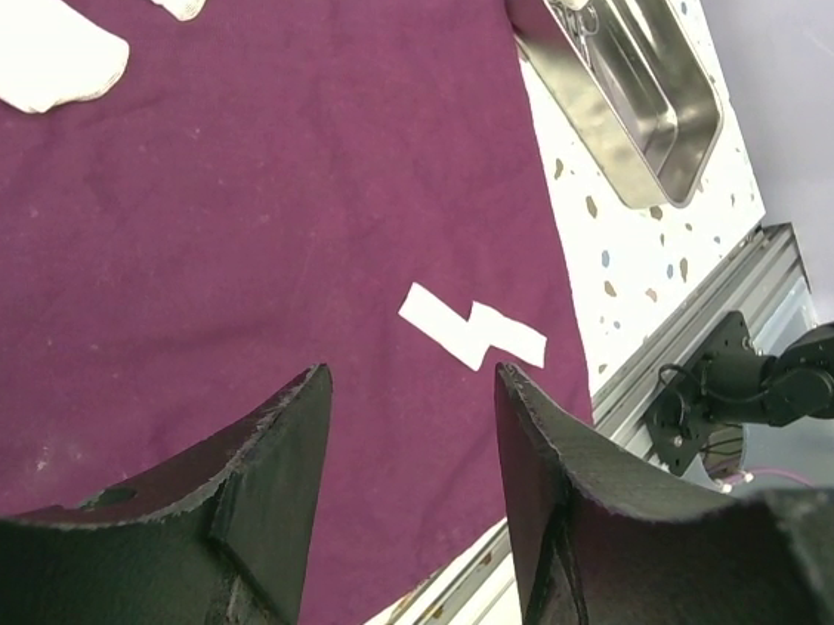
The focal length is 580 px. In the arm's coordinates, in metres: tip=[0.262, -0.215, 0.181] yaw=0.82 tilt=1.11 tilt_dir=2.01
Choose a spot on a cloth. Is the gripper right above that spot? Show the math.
Cloth: pixel (33, 55)
Spot straight below the gripper: (220, 363)
Gap right in the image ≈ -0.086 m
Gap up in the image ≈ 0.128 m
Image right, in the arm's axes = (cos(yaw), sin(yaw)) = (cos(0.82), sin(0.82)) = (0.682, 0.731)
Image up, in the arm's axes = (-sin(yaw), cos(yaw)) = (-0.731, 0.682)
Move = gap right × image right + gap up × image up = -0.086 × (0.682, 0.731) + 0.128 × (-0.731, 0.682) = (-0.152, 0.024) m
Target = tip + move = (0.262, -0.215) + (-0.152, 0.024) = (0.110, -0.191) m
Length of the move = √((-0.152)² + 0.024²) = 0.154 m
Lined up (within 0.02 m)? 0.154 ≥ 0.02, so no
